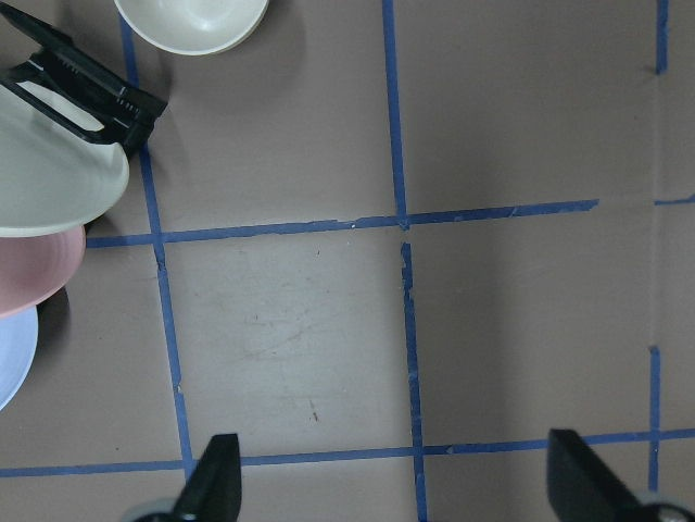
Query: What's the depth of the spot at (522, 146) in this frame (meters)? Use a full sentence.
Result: The spot at (522, 146) is at a depth of 0.473 meters.
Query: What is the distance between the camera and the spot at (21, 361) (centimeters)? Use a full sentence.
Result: The spot at (21, 361) appears at a camera distance of 46.5 centimeters.
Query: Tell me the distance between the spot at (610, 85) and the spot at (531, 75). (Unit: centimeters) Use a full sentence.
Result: The distance from the spot at (610, 85) to the spot at (531, 75) is 7.2 centimeters.
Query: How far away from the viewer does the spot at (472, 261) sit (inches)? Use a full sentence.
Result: The spot at (472, 261) has a depth from the camera of 19.5 inches.
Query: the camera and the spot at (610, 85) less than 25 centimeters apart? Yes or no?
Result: no
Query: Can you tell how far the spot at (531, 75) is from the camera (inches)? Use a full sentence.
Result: In camera coordinates, the spot at (531, 75) has a depth of 18.1 inches.
